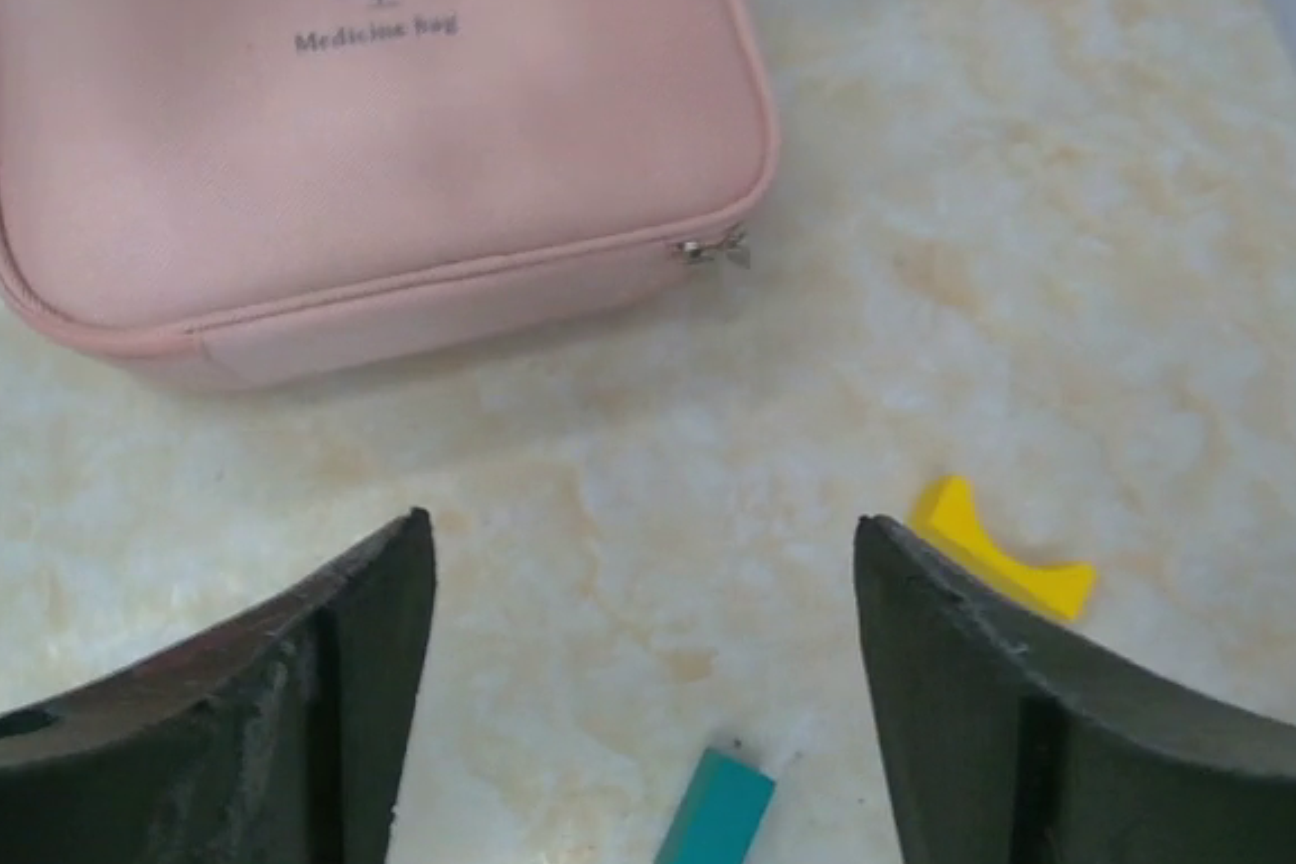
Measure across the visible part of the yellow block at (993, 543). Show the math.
Actual size: about 8.1 cm
Edges: (923, 495), (1083, 606)
Size in the image = sqrt((1083 - 923)^2 + (606 - 495)^2) = 195 px
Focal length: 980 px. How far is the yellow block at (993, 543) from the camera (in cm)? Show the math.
Depth = focal length * actual size / size in the image = 980 * 8.1 / 195 = 40.7 cm
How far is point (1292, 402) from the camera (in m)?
0.47
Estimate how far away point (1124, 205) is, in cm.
47.5
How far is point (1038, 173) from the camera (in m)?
0.47
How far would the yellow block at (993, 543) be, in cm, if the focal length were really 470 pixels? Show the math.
Depth = focal length * actual size / size in the image = 470 * 8.1 / 195 = 19.5 cm
